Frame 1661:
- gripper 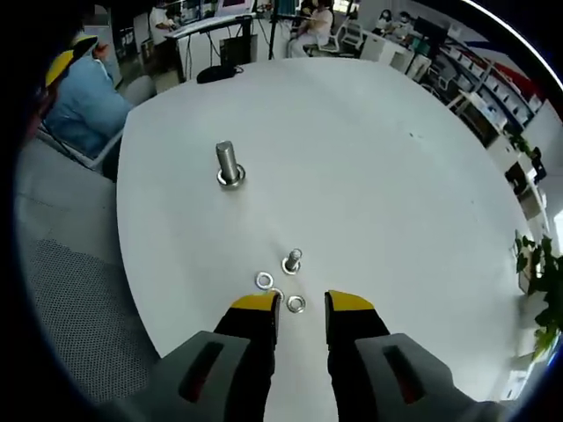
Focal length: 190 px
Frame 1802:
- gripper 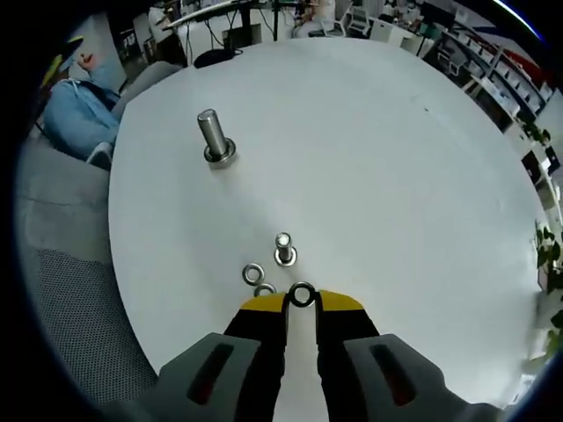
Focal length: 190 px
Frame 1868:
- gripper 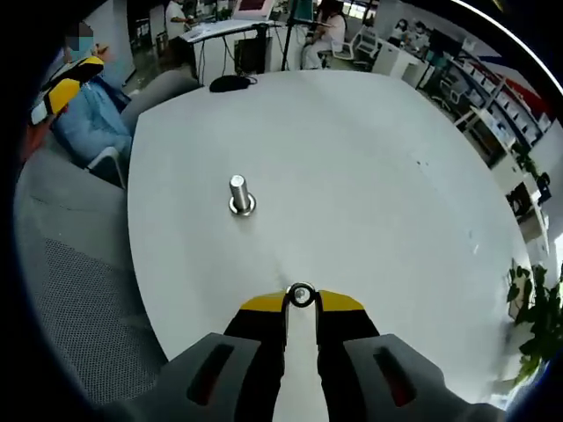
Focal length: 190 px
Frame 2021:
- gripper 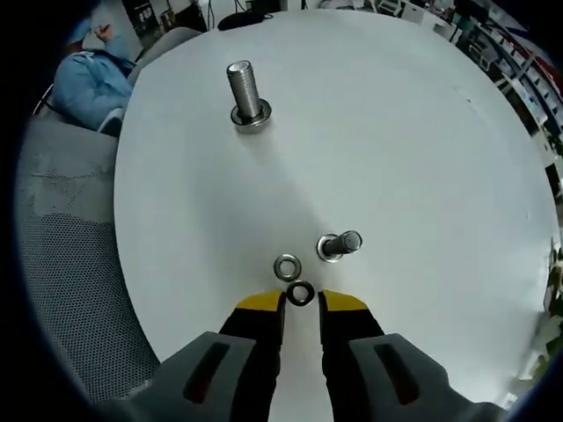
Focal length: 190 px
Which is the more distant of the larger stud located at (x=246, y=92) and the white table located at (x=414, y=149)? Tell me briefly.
It's the white table.
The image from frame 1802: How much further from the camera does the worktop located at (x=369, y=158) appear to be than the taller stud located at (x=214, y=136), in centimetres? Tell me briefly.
5.0 centimeters, approximately.
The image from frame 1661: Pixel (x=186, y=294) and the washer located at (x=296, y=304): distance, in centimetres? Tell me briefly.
The distance is about 12.3 centimeters.
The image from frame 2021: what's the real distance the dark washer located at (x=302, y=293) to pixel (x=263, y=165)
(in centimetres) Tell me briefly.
Approximately 10.4 centimeters.
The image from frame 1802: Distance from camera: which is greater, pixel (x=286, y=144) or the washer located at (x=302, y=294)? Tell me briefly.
Probably pixel (x=286, y=144).
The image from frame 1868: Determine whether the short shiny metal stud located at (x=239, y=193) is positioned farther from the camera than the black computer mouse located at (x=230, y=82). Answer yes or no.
No
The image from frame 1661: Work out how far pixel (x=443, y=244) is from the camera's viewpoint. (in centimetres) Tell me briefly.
Approximately 22.9 centimeters.
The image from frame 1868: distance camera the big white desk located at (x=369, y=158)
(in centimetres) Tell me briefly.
The big white desk located at (x=369, y=158) sits about 33.7 centimeters away.
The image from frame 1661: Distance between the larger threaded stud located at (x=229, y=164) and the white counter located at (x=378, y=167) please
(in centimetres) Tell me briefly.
Approximately 22.9 centimeters.
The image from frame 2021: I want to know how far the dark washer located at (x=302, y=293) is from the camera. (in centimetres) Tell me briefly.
It's roughly 12.2 centimeters from the lens.
